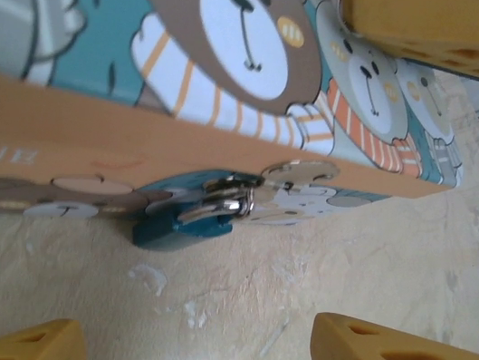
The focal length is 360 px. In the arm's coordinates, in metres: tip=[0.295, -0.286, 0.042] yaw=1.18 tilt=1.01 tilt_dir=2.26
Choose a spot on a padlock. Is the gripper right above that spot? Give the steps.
Padlock: at (175, 231)
Spot straight below the gripper: (143, 337)
Error right in the image: about -0.006 m, ignoring height (the point only appears right of the landing spot because of the viewpoint)
Error up in the image: about 0.028 m
Image right, in the arm's axes = (cos(yaw), sin(yaw)) = (cos(1.18), sin(1.18)) = (0.381, 0.925)
Image up, in the arm's axes = (-sin(yaw), cos(yaw)) = (-0.925, 0.381)
Move = error right * image right + error up * image up = -0.006 * (0.381, 0.925) + 0.028 * (-0.925, 0.381) = (-0.028, 0.005) m
New position = tip + move = (0.295, -0.286) + (-0.028, 0.005) = (0.267, -0.281) m
Distance to move = sqrt((-0.028)^2 + 0.005^2) = 0.028 m
Lined up (within 0.02 m)? 0.028 >= 0.02, so no
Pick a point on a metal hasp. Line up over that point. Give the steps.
Metal hasp: at (233, 200)
Spot straight below the gripper: (143, 337)
Error right in the image: about -0.001 m
Error up in the image: about 0.032 m
Image right, in the arm's axes = (cos(yaw), sin(yaw)) = (cos(1.18), sin(1.18)) = (0.381, 0.925)
Image up, in the arm's axes = (-sin(yaw), cos(yaw)) = (-0.925, 0.381)
Move = error right * image right + error up * image up = -0.001 * (0.381, 0.925) + 0.032 * (-0.925, 0.381) = (-0.030, 0.011) m
New position = tip + move = (0.295, -0.286) + (-0.030, 0.011) = (0.265, -0.275) m
Distance to move = sqrt((-0.030)^2 + 0.011^2) = 0.032 m
Lined up before moving (within 0.02 m)? 0.032 >= 0.02, so no
